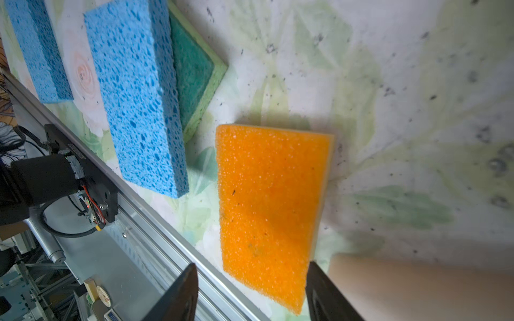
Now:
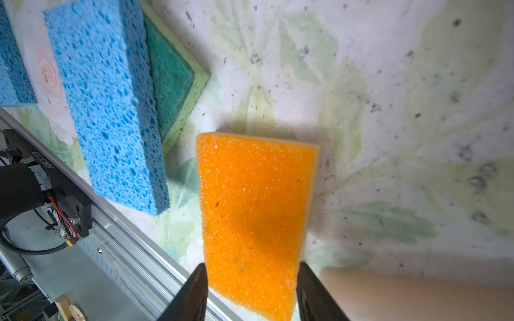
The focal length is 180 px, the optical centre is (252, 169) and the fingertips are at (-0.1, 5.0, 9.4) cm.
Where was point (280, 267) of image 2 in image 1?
[293, 253]
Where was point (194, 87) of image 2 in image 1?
[213, 77]
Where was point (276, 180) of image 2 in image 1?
[292, 168]
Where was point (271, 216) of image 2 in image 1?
[285, 203]
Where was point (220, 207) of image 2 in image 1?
[237, 195]
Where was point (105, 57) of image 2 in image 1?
[135, 52]
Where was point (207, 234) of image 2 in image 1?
[224, 220]
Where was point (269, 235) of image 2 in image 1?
[283, 221]
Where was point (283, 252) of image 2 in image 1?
[296, 238]
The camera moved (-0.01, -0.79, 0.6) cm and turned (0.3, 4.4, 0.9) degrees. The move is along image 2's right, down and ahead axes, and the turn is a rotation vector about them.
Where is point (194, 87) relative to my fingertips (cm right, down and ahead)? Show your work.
Same point in image 1: (213, 77)
Lens distortion: small, but non-square pixels can throw off triangulation
Depth by eye ≈ 10.8 cm
Right of the camera ≈ -3.5 cm
Down from the camera ≈ -4.6 cm
From the fingertips = (right, down, depth) - fingertips = (-3.5, -4.6, 10.8) - (-0.1, 5.0, 9.4) = (-3.4, -9.6, 1.4) cm
Between the fingers? no
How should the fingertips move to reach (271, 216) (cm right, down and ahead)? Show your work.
Same point in image 1: (285, 203)
Lens distortion: small, but non-square pixels can throw off triangulation
Depth by eye ≈ 10.1 cm
Right of the camera ≈ 1.1 cm
Down from the camera ≈ 2.4 cm
From the fingertips = (right, down, depth) - fingertips = (1.1, 2.4, 10.1) - (-0.1, 5.0, 9.4) = (1.2, -2.6, 0.7) cm
Between the fingers? no
